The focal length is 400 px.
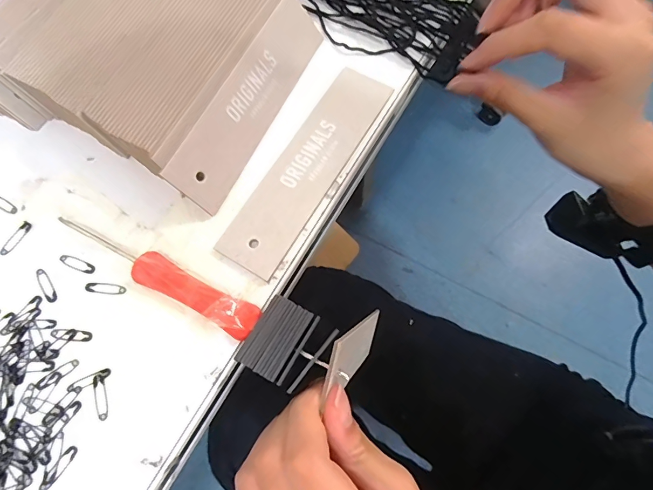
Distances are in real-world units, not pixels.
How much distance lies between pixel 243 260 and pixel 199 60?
0.103m

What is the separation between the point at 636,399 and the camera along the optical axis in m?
0.890

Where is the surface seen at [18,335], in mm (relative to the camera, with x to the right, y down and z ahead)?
(-139, 41, 181)

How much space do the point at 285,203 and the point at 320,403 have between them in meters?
0.093

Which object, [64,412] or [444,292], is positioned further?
[444,292]

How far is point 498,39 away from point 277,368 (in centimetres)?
18.6

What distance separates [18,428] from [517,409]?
1.400ft

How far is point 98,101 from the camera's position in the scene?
190mm

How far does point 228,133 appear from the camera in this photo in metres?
0.200

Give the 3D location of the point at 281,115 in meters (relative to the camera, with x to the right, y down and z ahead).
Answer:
(-0.025, -0.071, 0.220)

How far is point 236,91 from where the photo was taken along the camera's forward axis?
200 mm

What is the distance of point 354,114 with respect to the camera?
21.4 centimetres

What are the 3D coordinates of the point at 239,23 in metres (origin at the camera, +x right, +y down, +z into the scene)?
(-0.045, -0.114, 0.207)

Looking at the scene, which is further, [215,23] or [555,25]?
[215,23]

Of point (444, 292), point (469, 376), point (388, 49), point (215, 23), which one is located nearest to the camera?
point (215, 23)

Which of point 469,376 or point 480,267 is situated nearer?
point 469,376

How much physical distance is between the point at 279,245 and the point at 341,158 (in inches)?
2.21

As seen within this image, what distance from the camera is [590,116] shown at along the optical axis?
0.687 feet

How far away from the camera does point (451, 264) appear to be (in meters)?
0.985

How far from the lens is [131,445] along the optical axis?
0.165m

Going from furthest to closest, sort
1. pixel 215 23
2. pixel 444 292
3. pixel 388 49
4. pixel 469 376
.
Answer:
pixel 444 292 > pixel 469 376 > pixel 388 49 > pixel 215 23

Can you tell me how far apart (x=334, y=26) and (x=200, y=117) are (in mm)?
107

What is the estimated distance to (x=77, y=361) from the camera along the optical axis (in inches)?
6.98
